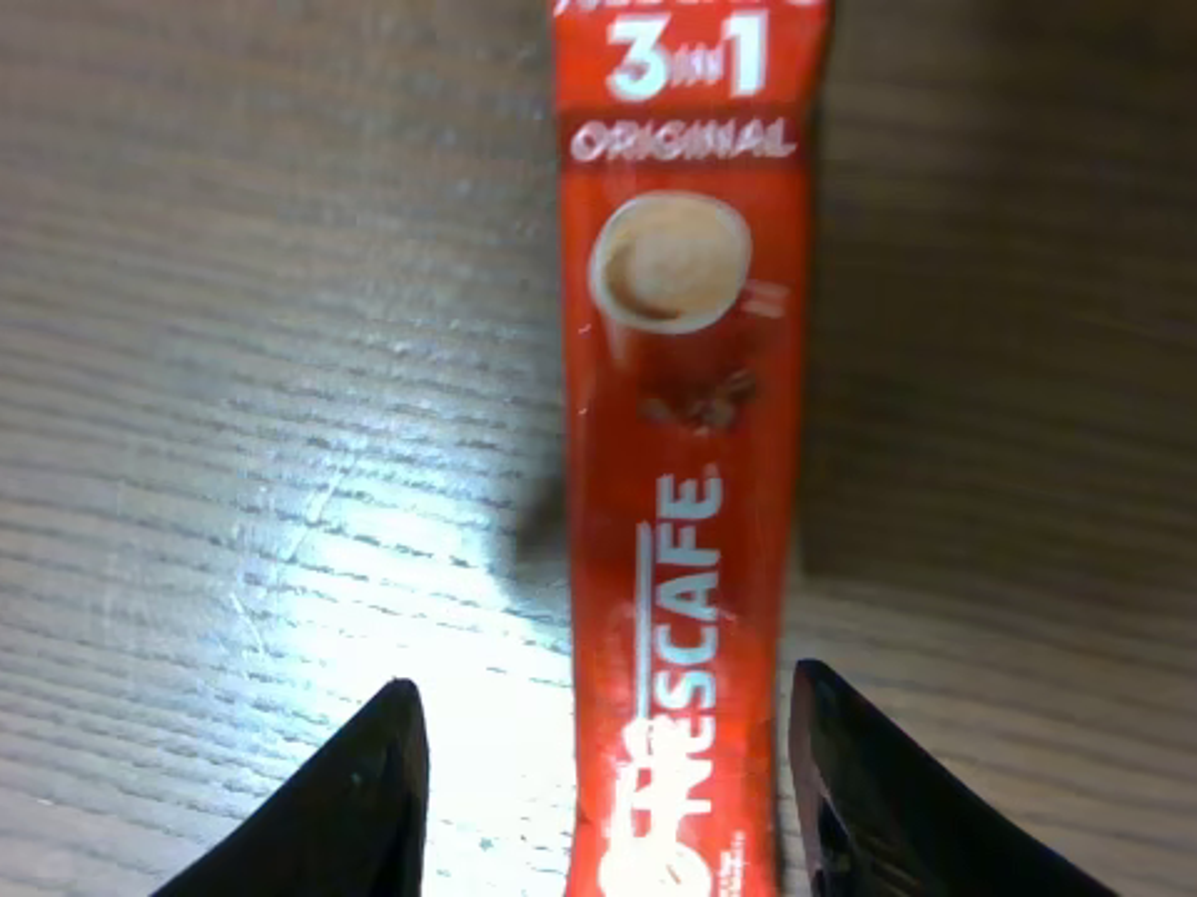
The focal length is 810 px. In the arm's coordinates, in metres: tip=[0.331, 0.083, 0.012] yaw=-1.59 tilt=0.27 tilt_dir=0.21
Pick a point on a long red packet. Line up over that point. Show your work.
Long red packet: at (687, 73)
Spot straight below the gripper: (592, 699)
Gap right in the image ≈ 0.011 m
Gap up in the image ≈ 0.077 m
Image right, in the arm's axes = (cos(yaw), sin(yaw)) = (cos(-1.59), sin(-1.59)) = (-0.019, -1.000)
Image up, in the arm's axes = (-sin(yaw), cos(yaw)) = (1.000, -0.019)
Move = gap right × image right + gap up × image up = 0.011 × (-0.019, -1.000) + 0.077 × (1.000, -0.019) = (0.077, -0.012) m
Target = tip + move = (0.331, 0.083) + (0.077, -0.012) = (0.408, 0.071) m
Length of the move = √(0.077² + (-0.012)²) = 0.078 m
Lined up to begin with (within 0.02 m)? 0.078 ≥ 0.02, so no
